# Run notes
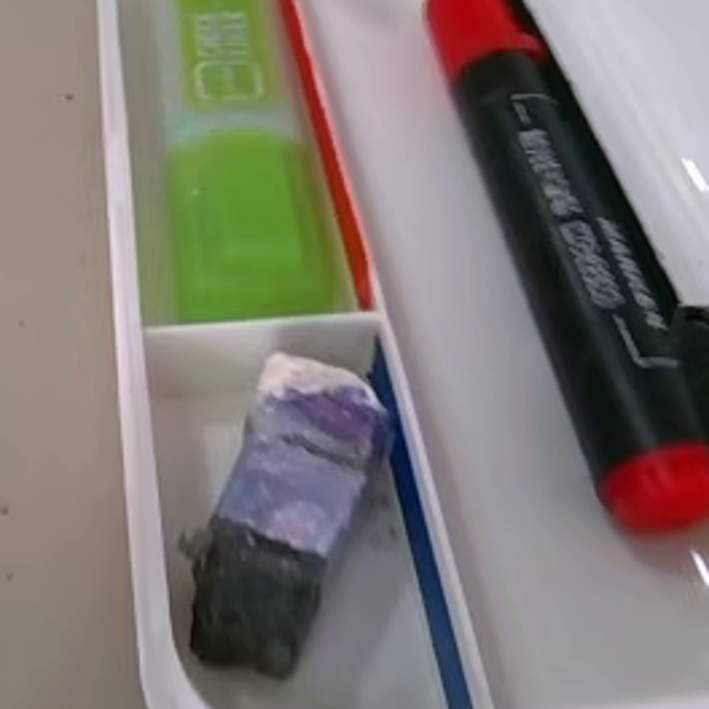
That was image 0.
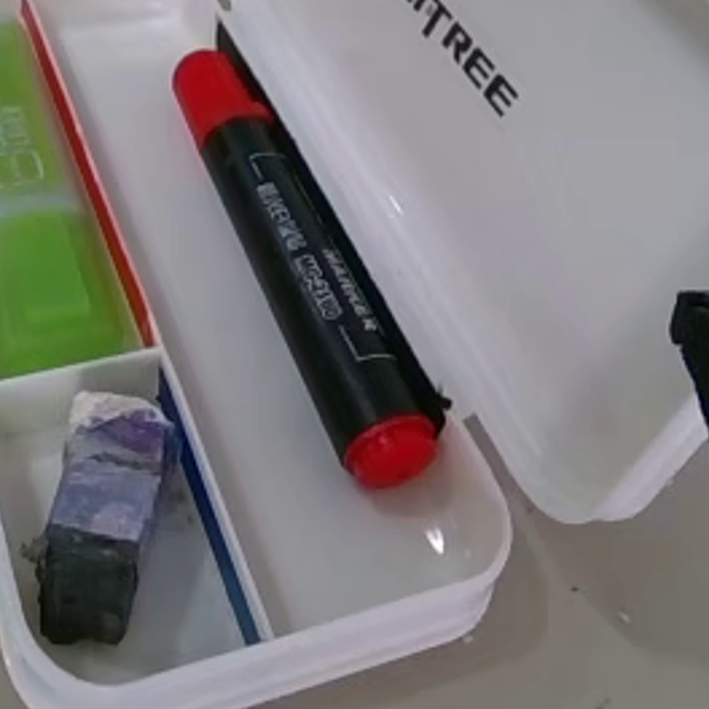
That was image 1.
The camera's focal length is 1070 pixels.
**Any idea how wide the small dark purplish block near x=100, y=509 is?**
I'd estimate 0.7 inches.

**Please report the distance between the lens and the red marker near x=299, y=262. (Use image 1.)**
Maybe 8.6 inches.

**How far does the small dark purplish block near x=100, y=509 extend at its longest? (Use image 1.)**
Roughly 1.7 inches at its longest.

